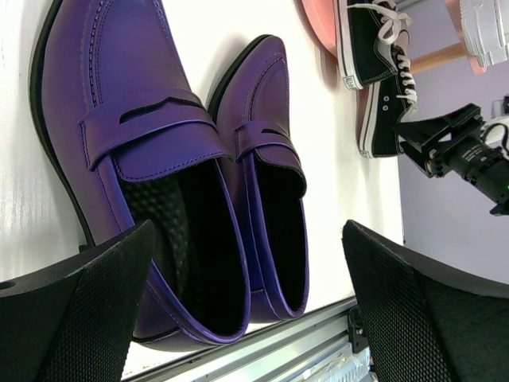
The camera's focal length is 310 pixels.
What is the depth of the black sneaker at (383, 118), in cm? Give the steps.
Physical span ≈ 18.5 cm
Edge pixels: (370, 158), (406, 54)
Span in the image = √((406 - 370)² + (158 - 54)²) = 110 px
Distance from the camera = focal length · physical span / span in the image = 310 · 18.5 / 110 = 52.1 cm
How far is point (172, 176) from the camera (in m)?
0.248
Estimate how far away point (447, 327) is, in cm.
7.3
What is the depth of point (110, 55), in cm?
19.9
